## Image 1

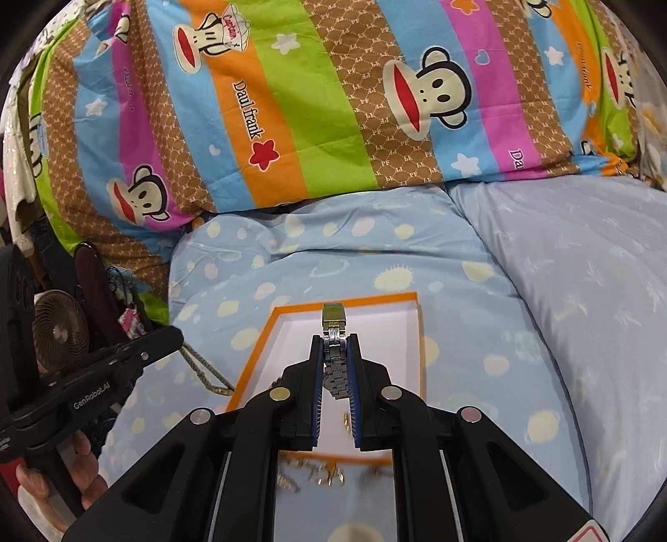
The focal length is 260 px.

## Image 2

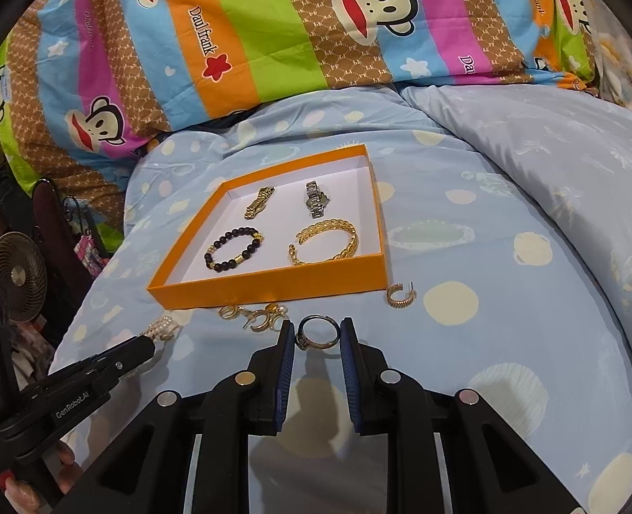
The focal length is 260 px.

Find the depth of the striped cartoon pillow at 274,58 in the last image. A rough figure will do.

Approx. 18 inches.

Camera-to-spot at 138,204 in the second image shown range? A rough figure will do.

Approx. 23 inches.

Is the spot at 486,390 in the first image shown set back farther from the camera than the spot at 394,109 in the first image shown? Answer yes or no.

No.

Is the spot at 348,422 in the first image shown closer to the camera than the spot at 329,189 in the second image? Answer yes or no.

Yes.

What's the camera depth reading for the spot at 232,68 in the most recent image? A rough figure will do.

Approx. 18 inches.

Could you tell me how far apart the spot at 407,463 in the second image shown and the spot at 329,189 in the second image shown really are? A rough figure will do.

Approx. 11 inches.

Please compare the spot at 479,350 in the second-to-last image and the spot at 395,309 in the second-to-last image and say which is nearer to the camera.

The spot at 479,350 in the second-to-last image.

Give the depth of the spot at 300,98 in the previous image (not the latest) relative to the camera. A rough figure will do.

Approx. 17 inches.

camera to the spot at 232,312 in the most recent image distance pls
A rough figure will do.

Approx. 7 inches.

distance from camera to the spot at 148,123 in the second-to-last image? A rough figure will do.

Approx. 19 inches.

